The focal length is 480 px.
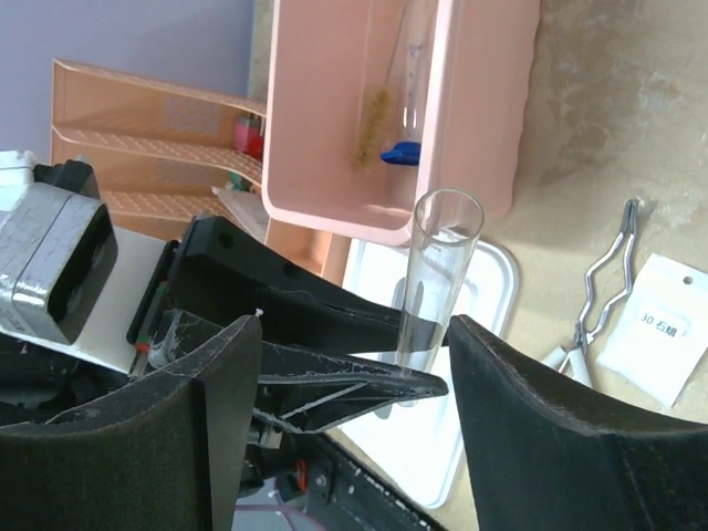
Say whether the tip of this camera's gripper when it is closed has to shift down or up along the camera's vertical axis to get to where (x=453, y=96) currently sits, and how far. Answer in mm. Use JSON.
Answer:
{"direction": "up", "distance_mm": 129}

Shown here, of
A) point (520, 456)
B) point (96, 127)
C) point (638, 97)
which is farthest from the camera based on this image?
point (96, 127)

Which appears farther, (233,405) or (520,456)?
(233,405)

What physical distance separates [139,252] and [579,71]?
0.354 m

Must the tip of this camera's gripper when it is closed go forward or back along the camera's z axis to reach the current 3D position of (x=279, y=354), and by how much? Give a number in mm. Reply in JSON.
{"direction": "forward", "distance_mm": 49}

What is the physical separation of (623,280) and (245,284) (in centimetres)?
29.2

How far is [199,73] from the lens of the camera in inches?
30.96

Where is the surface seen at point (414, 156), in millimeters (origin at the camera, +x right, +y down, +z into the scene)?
(58, -105, 466)

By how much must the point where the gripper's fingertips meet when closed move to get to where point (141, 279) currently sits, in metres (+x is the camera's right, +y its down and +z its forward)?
(-0.086, -0.012, 0.045)

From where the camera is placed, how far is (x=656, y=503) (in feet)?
0.162

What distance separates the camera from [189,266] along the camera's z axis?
0.653 ft

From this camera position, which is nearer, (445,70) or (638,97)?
(445,70)

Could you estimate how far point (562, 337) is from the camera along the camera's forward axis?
395 mm

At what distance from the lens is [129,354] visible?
186 mm

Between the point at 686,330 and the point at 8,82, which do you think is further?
the point at 8,82

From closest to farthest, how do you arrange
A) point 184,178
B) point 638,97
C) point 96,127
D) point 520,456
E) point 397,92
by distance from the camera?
point 520,456, point 638,97, point 397,92, point 96,127, point 184,178

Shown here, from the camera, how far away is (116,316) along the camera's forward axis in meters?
0.185

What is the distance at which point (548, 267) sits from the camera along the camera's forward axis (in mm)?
403

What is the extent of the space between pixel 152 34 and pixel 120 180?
0.793ft

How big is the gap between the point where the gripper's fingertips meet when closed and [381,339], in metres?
0.075

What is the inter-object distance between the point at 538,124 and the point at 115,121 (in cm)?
53.4

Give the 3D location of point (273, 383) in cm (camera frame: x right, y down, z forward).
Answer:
(-3.3, 4.9, 19.8)

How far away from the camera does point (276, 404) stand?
22.0 centimetres

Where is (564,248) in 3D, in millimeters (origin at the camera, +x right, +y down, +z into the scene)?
(173, -14, 391)

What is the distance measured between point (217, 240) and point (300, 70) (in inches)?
12.36

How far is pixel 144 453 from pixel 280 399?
0.159 metres

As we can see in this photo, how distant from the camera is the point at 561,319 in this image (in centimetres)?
39.5
